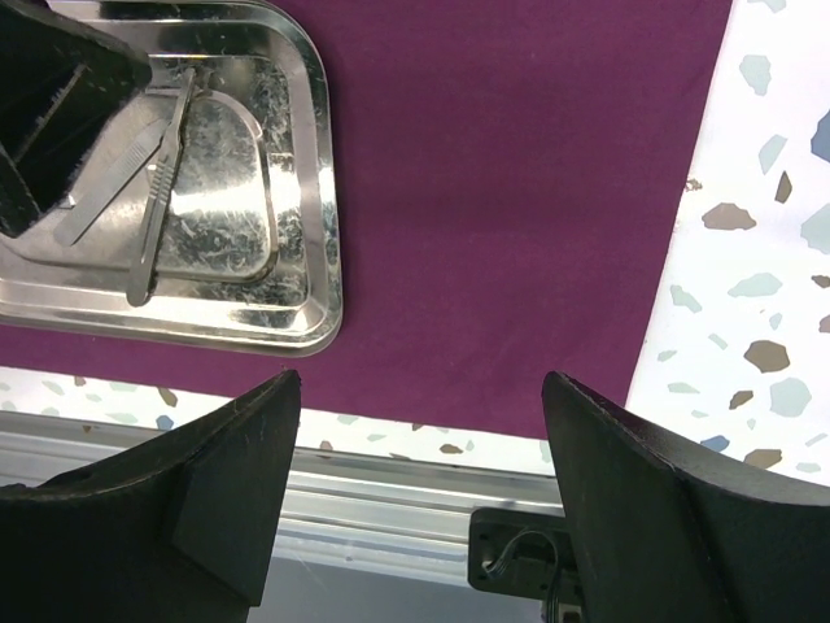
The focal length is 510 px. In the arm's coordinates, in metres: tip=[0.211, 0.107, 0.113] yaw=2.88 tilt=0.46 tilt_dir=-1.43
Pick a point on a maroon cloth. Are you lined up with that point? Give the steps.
Maroon cloth: pixel (514, 135)
Where the gripper would land: (463, 263)
Offset right in the image ≈ 0.020 m
Offset up in the image ≈ 0.058 m
Image right, in the arm's axes = (cos(yaw), sin(yaw)) = (cos(2.88), sin(2.88)) = (-0.966, 0.259)
Image up, in the arm's axes = (-sin(yaw), cos(yaw)) = (-0.259, -0.966)
Move = offset right · image right + offset up · image up = 0.020 · (-0.966, 0.259) + 0.058 · (-0.259, -0.966) = (-0.034, -0.051) m
Target = tip + move = (0.211, 0.107) + (-0.034, -0.051) = (0.177, 0.056) m
Length of the move = √((-0.034)² + (-0.051)²) = 0.061 m
Lined up (within 0.02 m)? 0.061 ≥ 0.02, so no
